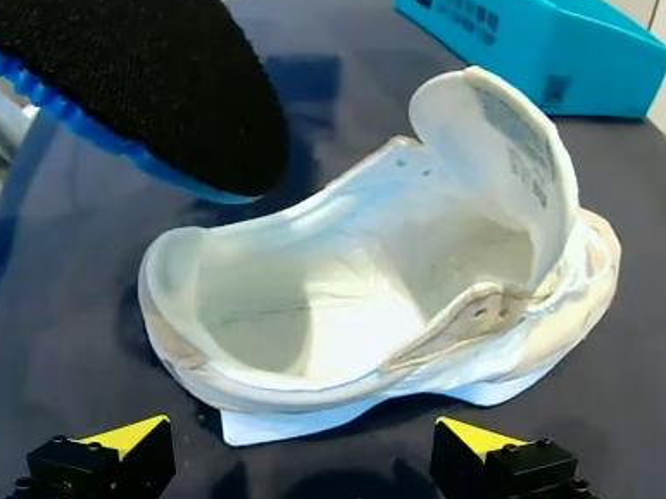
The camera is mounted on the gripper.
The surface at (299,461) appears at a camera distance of 6.9in.
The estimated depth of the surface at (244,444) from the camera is 6.9in.
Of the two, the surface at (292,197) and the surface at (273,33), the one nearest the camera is the surface at (292,197).
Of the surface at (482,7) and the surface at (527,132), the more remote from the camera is the surface at (482,7).
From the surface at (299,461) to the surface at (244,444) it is 1.3in.
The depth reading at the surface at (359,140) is 12.7in.
